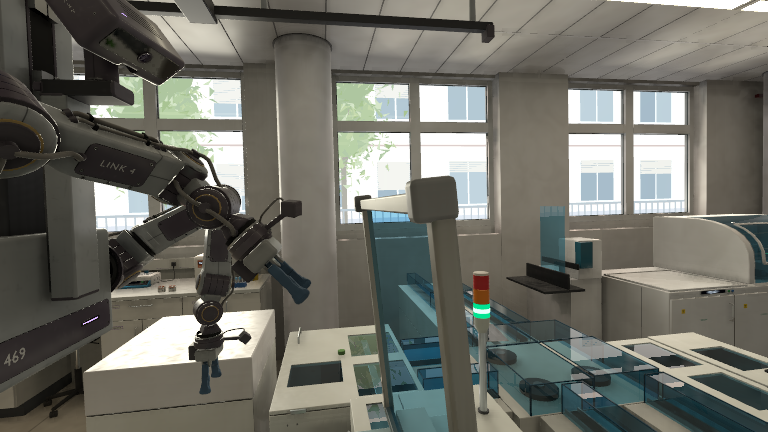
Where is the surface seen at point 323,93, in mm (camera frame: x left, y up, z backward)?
(520, 1053, -3121)

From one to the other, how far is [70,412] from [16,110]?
3687 millimetres

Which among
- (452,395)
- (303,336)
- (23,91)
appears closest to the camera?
(452,395)

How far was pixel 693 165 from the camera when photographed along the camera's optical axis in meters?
4.661

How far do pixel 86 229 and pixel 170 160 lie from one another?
9.72 inches

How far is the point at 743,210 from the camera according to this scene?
15.138 feet

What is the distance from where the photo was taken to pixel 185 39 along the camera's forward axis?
10.040 feet

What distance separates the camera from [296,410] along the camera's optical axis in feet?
3.749

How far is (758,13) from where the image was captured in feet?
9.420

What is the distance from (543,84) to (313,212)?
299.7 centimetres

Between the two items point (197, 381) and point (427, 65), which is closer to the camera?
point (197, 381)

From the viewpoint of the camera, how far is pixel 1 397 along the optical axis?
107.02 inches

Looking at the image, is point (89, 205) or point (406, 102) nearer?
point (89, 205)

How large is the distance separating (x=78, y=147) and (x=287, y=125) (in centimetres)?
279.5

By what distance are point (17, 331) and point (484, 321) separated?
0.945m

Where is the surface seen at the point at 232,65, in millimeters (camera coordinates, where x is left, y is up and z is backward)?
(1521, 1511, -3646)

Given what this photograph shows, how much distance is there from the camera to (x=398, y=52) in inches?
135.20

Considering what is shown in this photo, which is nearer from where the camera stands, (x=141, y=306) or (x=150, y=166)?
(x=150, y=166)

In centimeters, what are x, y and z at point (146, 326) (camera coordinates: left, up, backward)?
(187.7, -87.3, -286.9)

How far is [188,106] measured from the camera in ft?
29.120

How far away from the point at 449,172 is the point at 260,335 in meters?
11.888

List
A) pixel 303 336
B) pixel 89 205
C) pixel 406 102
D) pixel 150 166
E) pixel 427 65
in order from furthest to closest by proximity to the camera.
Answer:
pixel 406 102
pixel 427 65
pixel 303 336
pixel 89 205
pixel 150 166

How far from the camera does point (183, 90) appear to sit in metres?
8.865
